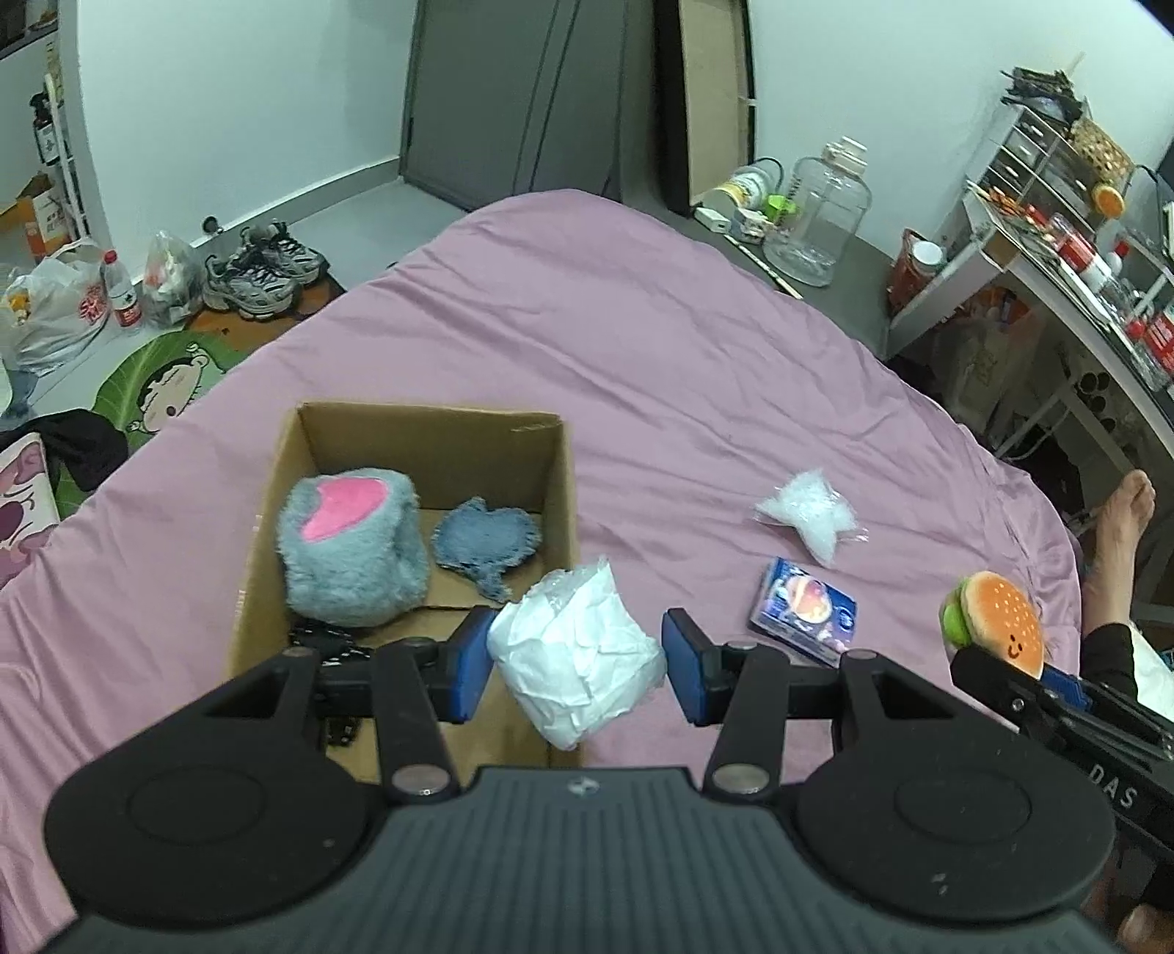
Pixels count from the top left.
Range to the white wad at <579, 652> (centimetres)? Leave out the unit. 12.2
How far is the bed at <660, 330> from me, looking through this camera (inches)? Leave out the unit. 18.9
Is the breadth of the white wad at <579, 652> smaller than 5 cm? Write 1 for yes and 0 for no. 1
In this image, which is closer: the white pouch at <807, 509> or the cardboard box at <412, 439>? cardboard box
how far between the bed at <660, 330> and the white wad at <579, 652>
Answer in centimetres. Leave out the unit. 40.9
